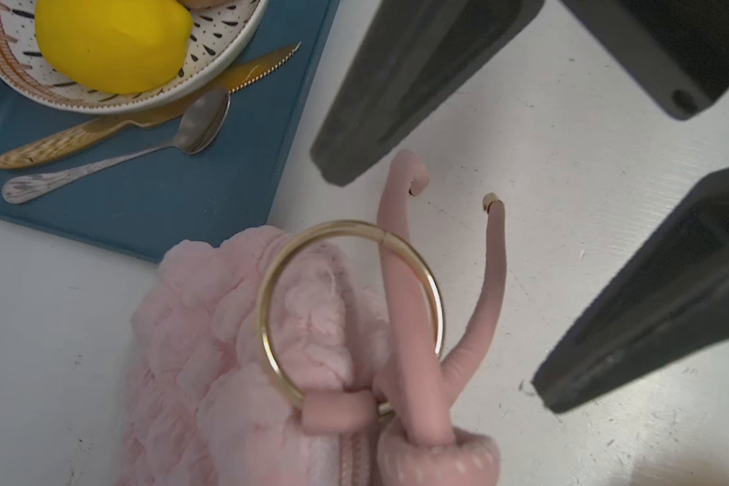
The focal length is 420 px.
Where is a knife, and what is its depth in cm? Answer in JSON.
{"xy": [64, 143], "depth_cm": 28.2}
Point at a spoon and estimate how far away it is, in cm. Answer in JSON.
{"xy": [203, 119], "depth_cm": 27.2}
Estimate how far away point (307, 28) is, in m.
0.30
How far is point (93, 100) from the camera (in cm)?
25.7
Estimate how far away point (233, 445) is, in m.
0.09
